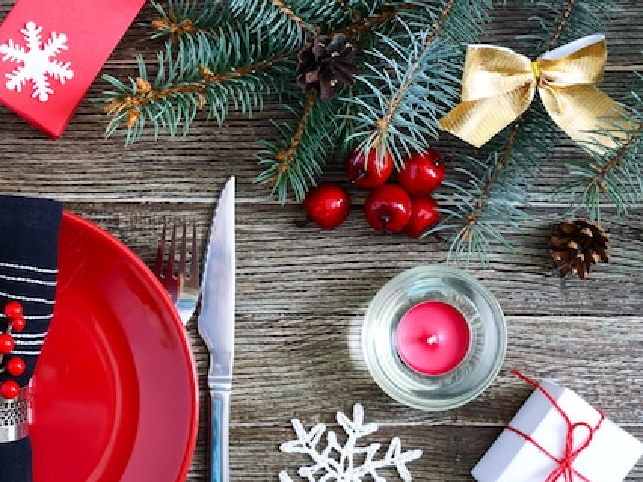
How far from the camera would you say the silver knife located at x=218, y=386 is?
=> Around 70.4 centimeters.
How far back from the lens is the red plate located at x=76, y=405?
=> Around 68.9 centimeters.
